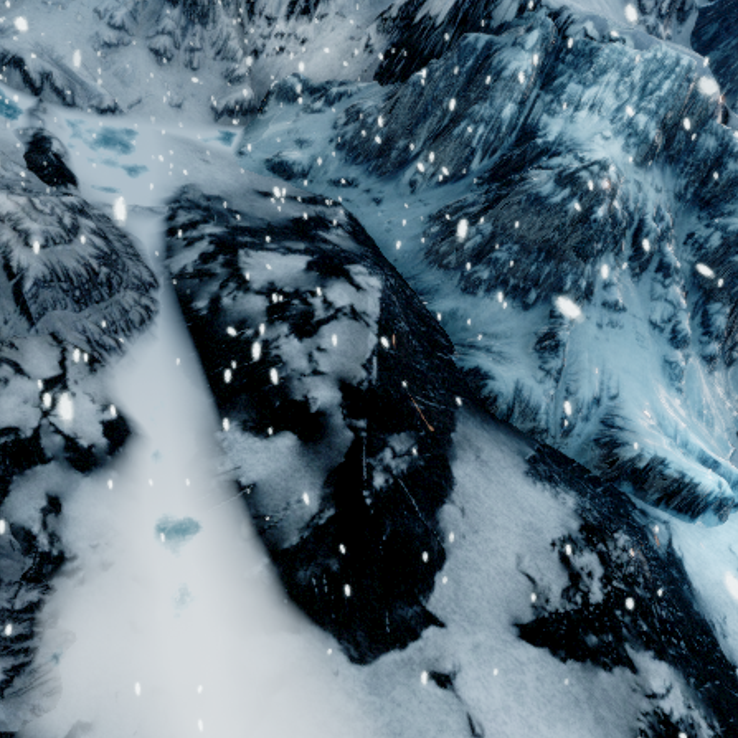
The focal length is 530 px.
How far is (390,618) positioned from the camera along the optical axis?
18.5ft

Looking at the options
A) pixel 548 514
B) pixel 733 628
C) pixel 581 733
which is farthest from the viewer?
pixel 733 628

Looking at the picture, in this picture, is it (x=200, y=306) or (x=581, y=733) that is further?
(x=200, y=306)

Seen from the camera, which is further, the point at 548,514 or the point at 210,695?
the point at 548,514

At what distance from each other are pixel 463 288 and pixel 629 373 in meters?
3.32

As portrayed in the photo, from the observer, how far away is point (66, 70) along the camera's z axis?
31.5ft

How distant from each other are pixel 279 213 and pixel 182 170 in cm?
224

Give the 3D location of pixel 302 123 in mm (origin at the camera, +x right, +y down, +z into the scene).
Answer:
(-1574, -5811, 11797)

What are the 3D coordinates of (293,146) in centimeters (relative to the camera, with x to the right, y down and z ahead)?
(-175, -510, 1146)

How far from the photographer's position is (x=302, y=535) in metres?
5.74

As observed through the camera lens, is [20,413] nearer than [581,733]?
Yes

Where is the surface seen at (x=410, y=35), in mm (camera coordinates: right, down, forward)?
(929, -7714, 11614)

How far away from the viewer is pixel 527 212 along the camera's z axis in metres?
9.56

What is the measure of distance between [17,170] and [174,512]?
597cm

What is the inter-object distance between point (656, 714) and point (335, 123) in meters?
11.4

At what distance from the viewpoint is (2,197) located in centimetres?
611

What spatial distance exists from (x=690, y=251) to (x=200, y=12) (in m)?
12.0

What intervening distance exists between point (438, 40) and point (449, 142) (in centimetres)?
256

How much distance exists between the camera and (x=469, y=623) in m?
5.93

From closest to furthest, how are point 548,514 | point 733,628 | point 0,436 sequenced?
point 0,436, point 548,514, point 733,628

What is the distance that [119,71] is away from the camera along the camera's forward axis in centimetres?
1043

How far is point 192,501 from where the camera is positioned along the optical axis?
582 cm

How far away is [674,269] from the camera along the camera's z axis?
1112 cm
